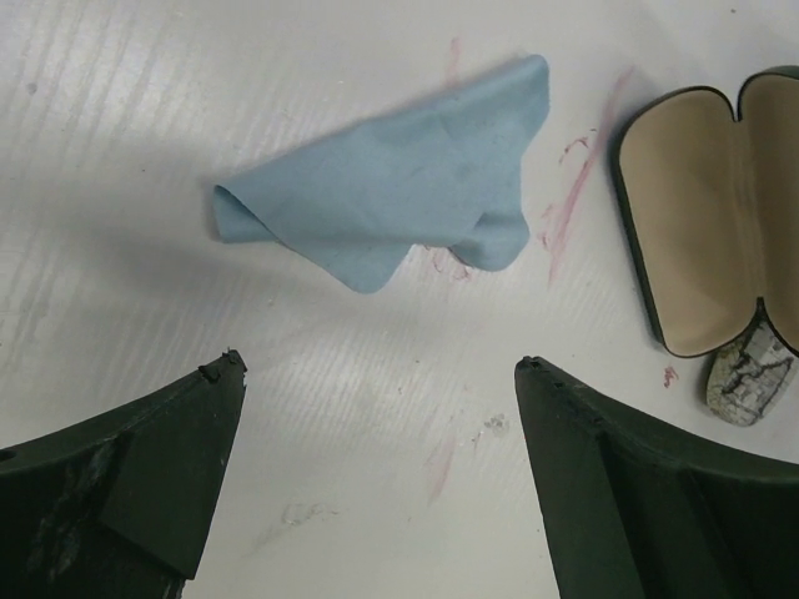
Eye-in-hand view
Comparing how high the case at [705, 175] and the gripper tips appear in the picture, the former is higher.
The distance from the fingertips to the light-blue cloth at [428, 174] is 9 cm.
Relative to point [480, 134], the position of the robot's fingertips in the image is lower.
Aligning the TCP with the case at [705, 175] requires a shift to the right.
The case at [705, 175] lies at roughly 25 cm from the camera.
